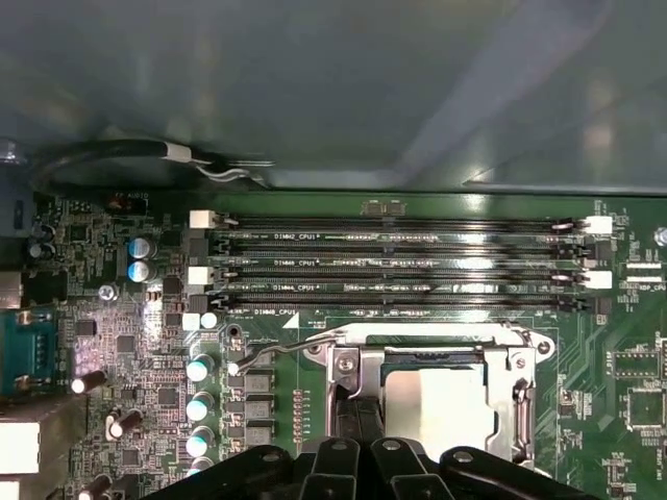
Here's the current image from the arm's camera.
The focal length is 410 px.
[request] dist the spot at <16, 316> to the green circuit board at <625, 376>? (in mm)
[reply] ~247 mm
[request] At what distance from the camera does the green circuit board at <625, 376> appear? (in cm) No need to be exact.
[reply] Looks like 17 cm.
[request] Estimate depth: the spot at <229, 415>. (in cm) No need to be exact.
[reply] 17 cm.
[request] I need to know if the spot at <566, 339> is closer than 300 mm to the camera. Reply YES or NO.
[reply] YES
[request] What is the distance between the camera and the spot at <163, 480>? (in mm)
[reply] Its depth is about 165 mm.
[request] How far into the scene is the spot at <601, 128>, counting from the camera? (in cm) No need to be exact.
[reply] The camera is 9 cm from the spot at <601, 128>.
